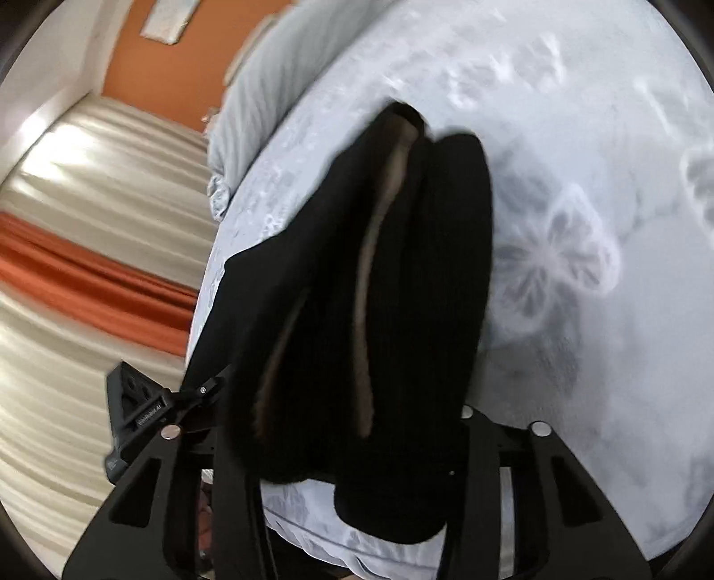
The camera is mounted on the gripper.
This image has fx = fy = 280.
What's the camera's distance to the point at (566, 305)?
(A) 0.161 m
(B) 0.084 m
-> B
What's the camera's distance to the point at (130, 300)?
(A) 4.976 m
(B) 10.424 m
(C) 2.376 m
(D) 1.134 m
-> D
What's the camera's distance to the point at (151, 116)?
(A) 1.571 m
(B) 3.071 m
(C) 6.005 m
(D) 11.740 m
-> A
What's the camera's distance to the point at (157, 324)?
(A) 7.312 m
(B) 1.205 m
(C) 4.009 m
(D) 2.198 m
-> B
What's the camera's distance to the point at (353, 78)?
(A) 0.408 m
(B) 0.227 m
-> A
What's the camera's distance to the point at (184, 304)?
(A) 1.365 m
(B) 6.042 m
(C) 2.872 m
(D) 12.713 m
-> A
